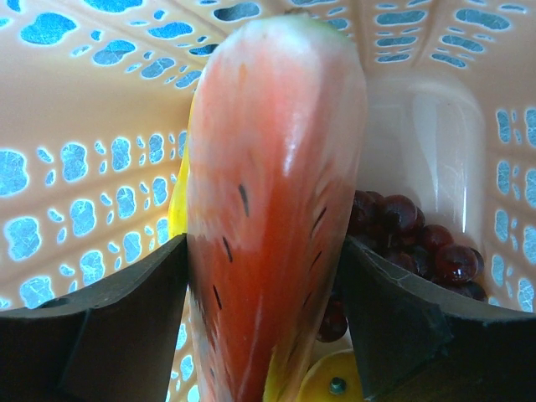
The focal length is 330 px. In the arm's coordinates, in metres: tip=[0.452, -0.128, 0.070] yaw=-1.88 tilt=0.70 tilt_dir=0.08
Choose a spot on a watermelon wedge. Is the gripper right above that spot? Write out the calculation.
Watermelon wedge: pixel (276, 126)
Going straight down, the gripper lands at: (263, 238)
Error right in the picture ≈ 0.019 m
Error up in the picture ≈ 0.051 m
Picture right, in the arm's axes = (cos(yaw), sin(yaw)) = (cos(-1.88), sin(-1.88)) = (-0.304, -0.953)
Picture up, in the arm's axes = (-sin(yaw), cos(yaw)) = (0.953, -0.304)
Move = error right × picture right + error up × picture up = 0.019 × (-0.304, -0.953) + 0.051 × (0.953, -0.304) = (0.043, -0.034) m
New position = tip + move = (0.452, -0.128) + (0.043, -0.034) = (0.495, -0.162) m
Length of the move = √(0.043² + (-0.034)²) = 0.055 m
Lined up (within 0.02 m)? 0.055 ≥ 0.02, so no
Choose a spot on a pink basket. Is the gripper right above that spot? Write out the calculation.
Pink basket: pixel (84, 109)
Going straight down, the gripper lands at: (263, 238)
Error right in the picture ≈ -0.051 m
Error up in the picture ≈ 0.056 m
Picture right, in the arm's axes = (cos(yaw), sin(yaw)) = (cos(-1.88), sin(-1.88)) = (-0.304, -0.953)
Picture up, in the arm's axes = (-sin(yaw), cos(yaw)) = (0.953, -0.304)
Move = error right × picture right + error up × picture up = -0.051 × (-0.304, -0.953) + 0.056 × (0.953, -0.304) = (0.069, 0.032) m
New position = tip + move = (0.452, -0.128) + (0.069, 0.032) = (0.521, -0.096) m
Length of the move = √(0.069² + 0.032²) = 0.076 m
Lined up (within 0.02 m)? 0.076 ≥ 0.02, so no
